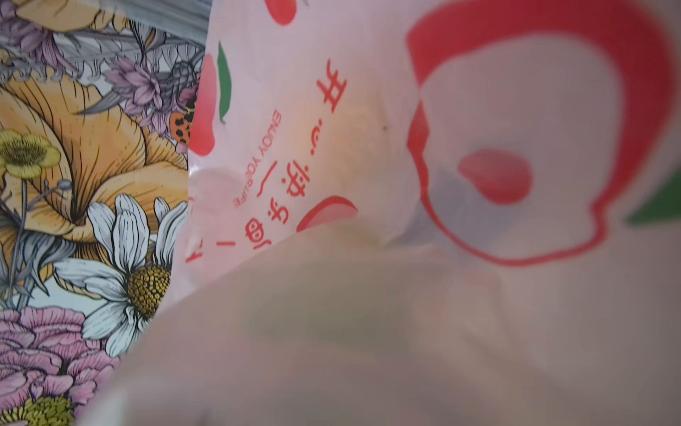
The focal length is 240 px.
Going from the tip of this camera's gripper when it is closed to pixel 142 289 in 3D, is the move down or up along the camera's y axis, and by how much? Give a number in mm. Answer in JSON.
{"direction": "down", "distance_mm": 56}

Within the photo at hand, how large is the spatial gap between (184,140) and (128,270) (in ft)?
0.764

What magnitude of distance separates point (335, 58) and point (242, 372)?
122mm

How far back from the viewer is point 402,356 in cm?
8.5

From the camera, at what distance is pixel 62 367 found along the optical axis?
1.202ft

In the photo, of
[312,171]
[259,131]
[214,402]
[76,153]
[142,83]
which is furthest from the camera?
[142,83]

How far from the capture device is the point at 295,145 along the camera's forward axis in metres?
0.128

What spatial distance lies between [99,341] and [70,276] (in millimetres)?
112

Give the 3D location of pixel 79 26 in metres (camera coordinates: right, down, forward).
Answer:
(-0.363, -0.268, 0.343)

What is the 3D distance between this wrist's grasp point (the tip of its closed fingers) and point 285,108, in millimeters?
117

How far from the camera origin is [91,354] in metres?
0.387

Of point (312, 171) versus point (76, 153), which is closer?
point (312, 171)

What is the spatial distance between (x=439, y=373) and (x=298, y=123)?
11.7 cm

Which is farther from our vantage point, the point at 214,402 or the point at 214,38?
the point at 214,38

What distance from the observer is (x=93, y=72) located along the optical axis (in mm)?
357

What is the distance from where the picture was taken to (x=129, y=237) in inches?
15.91

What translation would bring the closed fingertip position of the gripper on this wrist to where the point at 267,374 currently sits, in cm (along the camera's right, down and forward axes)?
(-2.2, -0.1, -1.0)

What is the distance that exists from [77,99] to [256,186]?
40.7 centimetres

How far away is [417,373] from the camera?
0.078 meters

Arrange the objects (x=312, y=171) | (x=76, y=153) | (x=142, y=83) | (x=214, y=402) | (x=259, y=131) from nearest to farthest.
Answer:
1. (x=214, y=402)
2. (x=312, y=171)
3. (x=259, y=131)
4. (x=76, y=153)
5. (x=142, y=83)

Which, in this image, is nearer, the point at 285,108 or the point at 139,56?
the point at 285,108

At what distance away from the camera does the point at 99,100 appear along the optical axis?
14.33 inches

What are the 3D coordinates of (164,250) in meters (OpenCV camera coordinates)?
(-0.313, 0.043, 0.440)

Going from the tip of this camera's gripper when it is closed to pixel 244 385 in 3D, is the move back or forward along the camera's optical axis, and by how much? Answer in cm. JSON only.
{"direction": "back", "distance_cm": 2.0}

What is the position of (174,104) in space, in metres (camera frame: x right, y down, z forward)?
(-0.285, -0.203, 0.428)

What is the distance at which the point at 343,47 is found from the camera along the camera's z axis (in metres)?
0.099

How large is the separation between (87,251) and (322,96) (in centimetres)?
47.0
